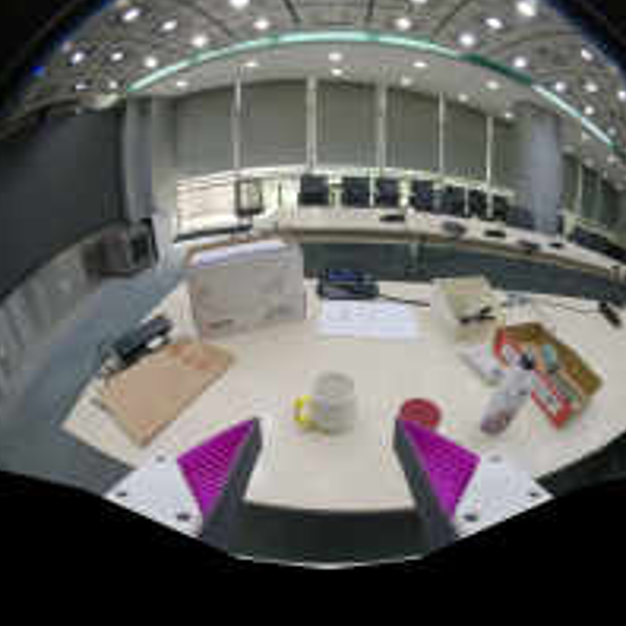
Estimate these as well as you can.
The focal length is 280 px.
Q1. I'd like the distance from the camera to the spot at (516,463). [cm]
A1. I'd say 35.1 cm.

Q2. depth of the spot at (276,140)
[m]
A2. It's 4.367 m away.

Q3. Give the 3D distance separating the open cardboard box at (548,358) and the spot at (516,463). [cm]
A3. It's about 37.3 cm.

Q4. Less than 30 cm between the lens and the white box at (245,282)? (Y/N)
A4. N

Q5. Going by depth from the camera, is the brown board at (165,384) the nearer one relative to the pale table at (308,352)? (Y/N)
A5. Y

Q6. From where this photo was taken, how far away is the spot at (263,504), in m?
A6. Its depth is about 0.354 m.

